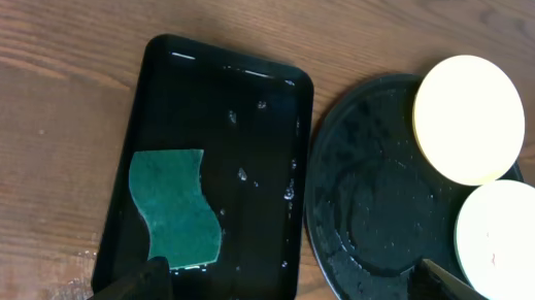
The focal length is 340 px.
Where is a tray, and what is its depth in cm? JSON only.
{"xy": [372, 209], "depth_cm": 42.8}
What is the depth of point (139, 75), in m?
0.351
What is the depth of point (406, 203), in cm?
44.8
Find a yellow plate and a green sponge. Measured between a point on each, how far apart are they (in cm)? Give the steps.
Yellow plate: at (470, 119), depth ≈ 49.4 cm
Green sponge: at (174, 208), depth ≈ 34.5 cm
Offset in the image plane ≈ 40.1 cm
Depth offset = 49.4 - 34.5 = 14.9 cm
Total distance = sqrt(offset in the image plane^2 + depth offset^2) = sqrt(40.1^2 + 14.9^2) = 42.8 cm
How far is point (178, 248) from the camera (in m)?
0.339
